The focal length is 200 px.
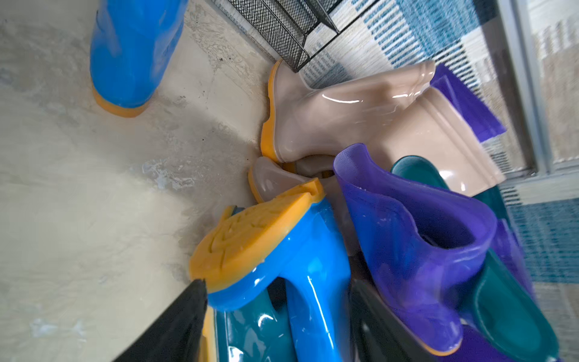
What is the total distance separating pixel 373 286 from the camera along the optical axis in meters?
0.30

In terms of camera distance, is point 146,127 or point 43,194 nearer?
point 43,194

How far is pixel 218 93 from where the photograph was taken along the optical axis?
0.36 m

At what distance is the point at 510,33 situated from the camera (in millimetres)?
370

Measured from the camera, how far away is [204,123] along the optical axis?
1.081 ft

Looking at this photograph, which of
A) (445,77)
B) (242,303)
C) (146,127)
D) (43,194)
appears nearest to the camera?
(242,303)

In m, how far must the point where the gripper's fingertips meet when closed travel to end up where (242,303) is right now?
0.05

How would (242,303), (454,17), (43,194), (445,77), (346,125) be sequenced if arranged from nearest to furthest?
(242,303)
(43,194)
(346,125)
(445,77)
(454,17)

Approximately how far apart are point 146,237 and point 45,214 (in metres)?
0.09

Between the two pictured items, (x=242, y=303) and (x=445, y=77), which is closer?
(x=242, y=303)

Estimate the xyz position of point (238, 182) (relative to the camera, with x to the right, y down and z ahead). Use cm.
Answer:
(-7.0, 0.9, 34.0)

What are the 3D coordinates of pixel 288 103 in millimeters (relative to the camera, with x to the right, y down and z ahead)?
(15, -123, 365)

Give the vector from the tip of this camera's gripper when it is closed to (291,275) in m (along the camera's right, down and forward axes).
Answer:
(0.012, 0.048, 0.118)

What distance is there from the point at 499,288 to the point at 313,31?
49.3 centimetres

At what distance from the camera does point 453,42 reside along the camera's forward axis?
0.43 meters

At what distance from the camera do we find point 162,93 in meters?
0.30

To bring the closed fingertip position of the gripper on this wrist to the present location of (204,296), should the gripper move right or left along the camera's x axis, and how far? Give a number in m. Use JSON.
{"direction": "left", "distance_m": 0.035}

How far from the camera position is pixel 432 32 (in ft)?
1.38

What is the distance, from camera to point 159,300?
0.759 feet

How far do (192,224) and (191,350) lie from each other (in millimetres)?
213

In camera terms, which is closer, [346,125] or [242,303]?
[242,303]

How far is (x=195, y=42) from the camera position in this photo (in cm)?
36.1

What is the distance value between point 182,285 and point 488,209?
0.30m

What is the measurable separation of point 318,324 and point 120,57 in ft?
1.04

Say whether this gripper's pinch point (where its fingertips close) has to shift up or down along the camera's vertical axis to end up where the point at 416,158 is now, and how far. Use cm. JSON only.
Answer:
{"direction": "up", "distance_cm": 6.7}

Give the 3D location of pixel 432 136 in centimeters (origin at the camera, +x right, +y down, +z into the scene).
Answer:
(16.6, -4.0, 21.9)

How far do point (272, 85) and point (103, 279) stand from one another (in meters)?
0.37
